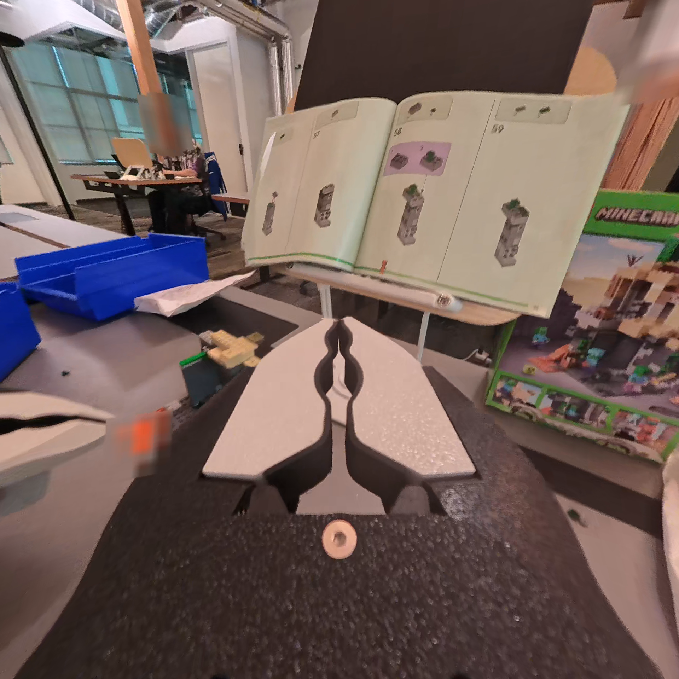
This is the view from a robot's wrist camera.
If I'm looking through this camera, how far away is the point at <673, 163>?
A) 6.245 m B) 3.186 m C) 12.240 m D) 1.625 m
B) 3.186 m
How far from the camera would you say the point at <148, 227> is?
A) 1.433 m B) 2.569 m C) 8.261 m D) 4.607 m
D) 4.607 m
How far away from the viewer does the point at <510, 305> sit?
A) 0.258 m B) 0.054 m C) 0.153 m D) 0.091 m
A) 0.258 m
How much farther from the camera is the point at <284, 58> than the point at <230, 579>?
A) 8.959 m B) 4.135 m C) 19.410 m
B) 4.135 m
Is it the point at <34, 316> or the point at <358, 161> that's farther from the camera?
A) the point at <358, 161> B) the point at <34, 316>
B) the point at <34, 316>
